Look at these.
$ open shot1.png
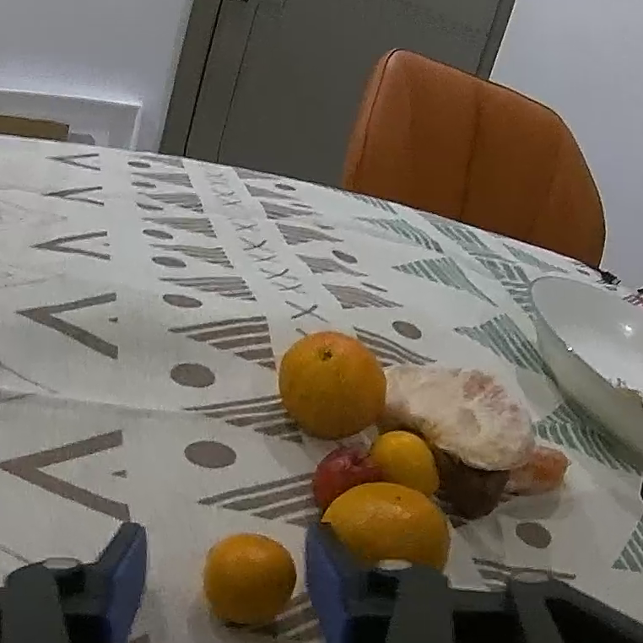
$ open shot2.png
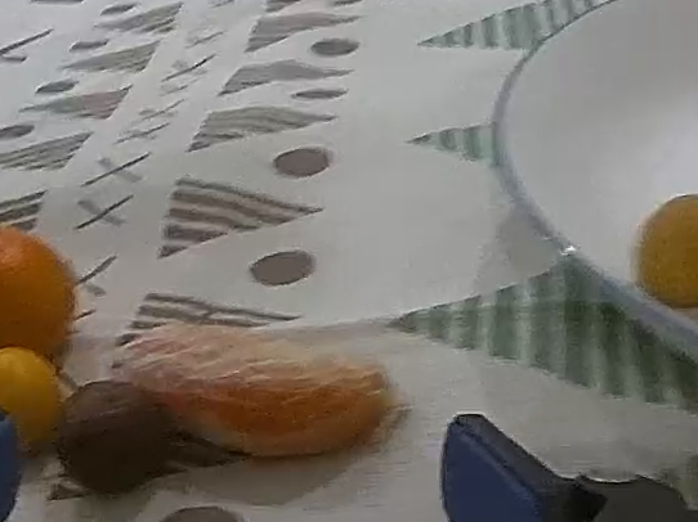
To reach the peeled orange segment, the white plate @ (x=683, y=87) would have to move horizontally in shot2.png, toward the left.
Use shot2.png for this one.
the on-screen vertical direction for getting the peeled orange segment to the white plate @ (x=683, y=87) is up
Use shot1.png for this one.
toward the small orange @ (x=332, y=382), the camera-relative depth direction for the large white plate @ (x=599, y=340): closer
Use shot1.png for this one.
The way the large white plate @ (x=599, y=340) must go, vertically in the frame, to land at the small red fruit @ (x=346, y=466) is down.
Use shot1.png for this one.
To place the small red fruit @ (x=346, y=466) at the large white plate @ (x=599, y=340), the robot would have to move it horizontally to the right in the image.
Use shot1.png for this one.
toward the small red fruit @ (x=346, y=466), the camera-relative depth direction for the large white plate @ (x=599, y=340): closer
